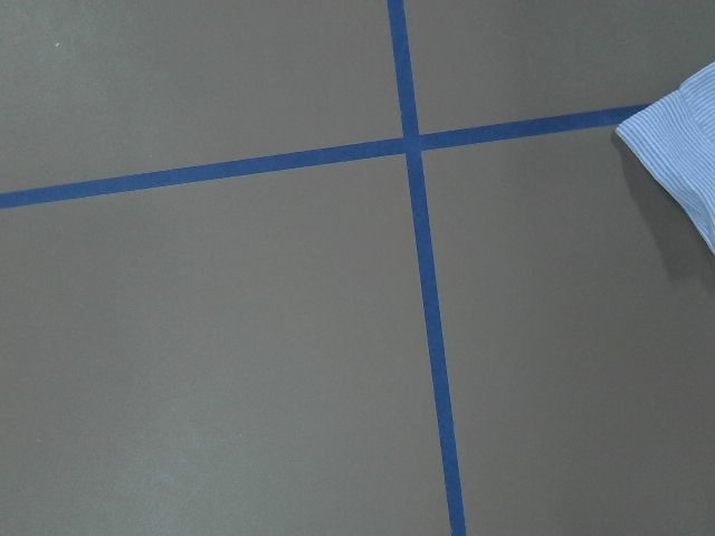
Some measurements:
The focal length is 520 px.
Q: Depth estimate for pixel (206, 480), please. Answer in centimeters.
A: 35.6
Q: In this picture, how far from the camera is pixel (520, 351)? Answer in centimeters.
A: 33.7
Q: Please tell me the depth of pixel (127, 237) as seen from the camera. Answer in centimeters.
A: 34.5
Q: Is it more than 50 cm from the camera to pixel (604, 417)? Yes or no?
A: No
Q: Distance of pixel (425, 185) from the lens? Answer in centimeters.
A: 33.2
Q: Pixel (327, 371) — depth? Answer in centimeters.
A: 34.5
